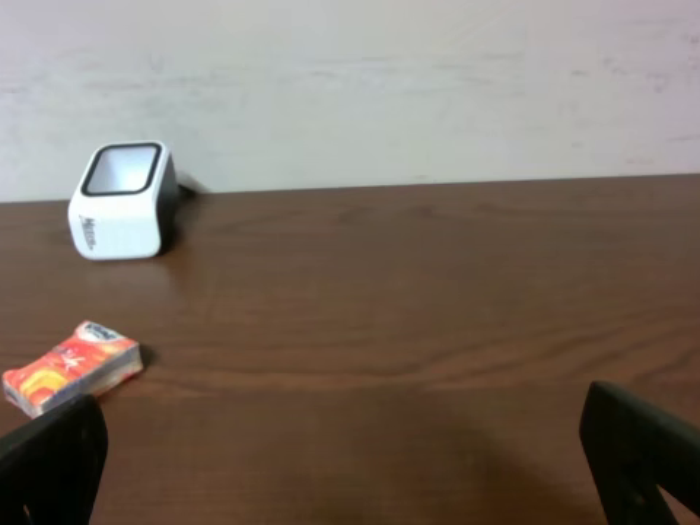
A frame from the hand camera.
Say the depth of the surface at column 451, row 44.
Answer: 524 mm.
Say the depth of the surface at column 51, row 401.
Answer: 289 mm.
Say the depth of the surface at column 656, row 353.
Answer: 339 mm.
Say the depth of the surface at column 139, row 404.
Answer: 312 mm.
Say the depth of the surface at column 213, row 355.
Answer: 352 mm.
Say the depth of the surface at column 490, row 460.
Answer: 271 mm.
